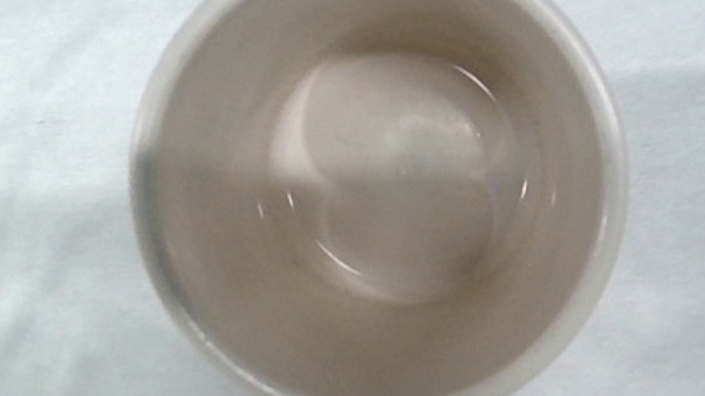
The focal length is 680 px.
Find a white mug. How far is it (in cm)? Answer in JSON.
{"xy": [377, 174], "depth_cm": 20.3}
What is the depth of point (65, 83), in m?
0.32
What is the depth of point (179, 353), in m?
0.32
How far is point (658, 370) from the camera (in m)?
0.29
